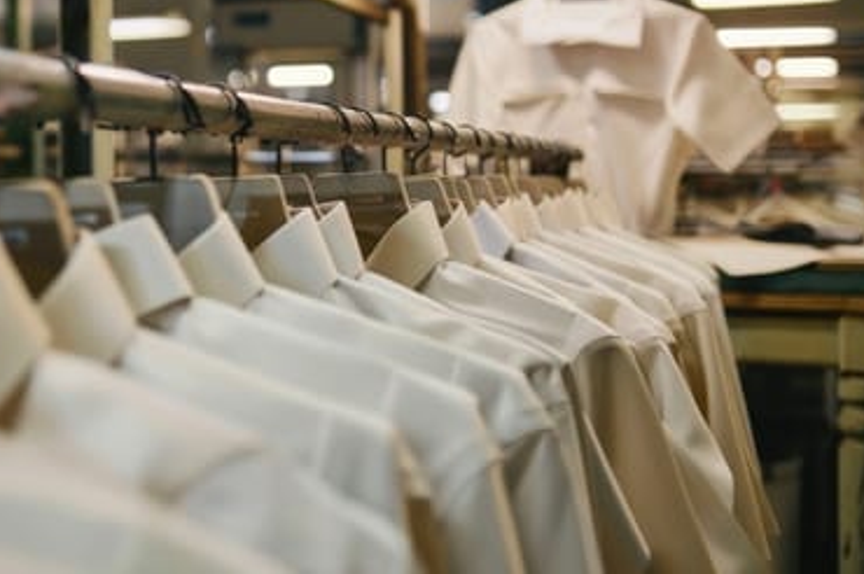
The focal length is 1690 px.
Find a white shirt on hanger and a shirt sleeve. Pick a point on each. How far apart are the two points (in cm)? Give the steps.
White shirt on hanger: pixel (612, 87), depth: about 259.2 cm
Shirt sleeve: pixel (718, 101), depth: about 254.8 cm
Offset in the image plane: about 15.0 cm
Depth offset = 259.2 - 254.8 = 4.4 cm
Total distance = sqrt(offset in the image plane^2 + depth offset^2) = sqrt(15.0^2 + 4.4^2) = 15.6 cm
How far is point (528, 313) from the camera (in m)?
1.481
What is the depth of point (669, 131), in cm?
258.5
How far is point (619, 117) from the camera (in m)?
2.623
